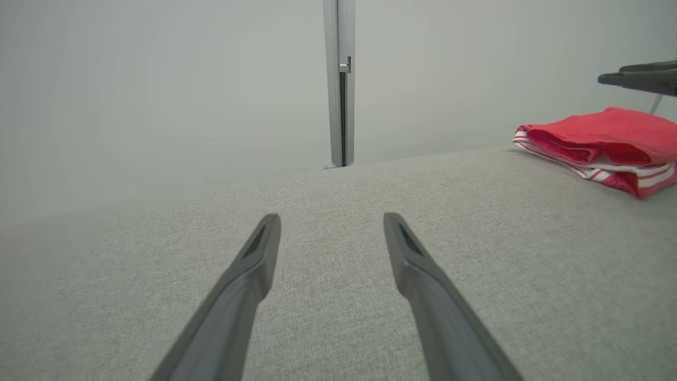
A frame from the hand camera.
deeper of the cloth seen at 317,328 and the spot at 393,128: the spot at 393,128
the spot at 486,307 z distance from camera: 16.9 centimetres
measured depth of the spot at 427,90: 64.8 centimetres
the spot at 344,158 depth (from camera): 72.1 centimetres
